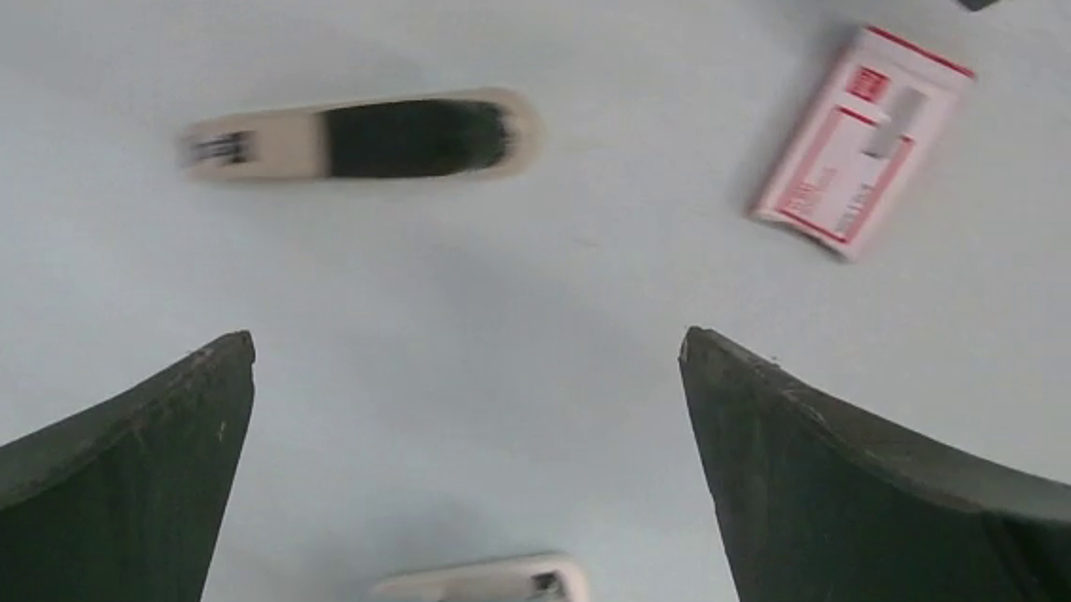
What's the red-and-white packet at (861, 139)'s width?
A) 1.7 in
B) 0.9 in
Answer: A
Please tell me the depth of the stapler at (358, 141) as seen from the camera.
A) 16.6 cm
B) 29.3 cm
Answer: B
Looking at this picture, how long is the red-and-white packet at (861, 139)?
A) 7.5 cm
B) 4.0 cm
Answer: A
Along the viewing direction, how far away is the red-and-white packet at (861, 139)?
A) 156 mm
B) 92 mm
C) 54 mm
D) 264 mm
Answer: D
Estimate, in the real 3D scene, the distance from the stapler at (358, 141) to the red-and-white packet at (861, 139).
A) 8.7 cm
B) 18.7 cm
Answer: B
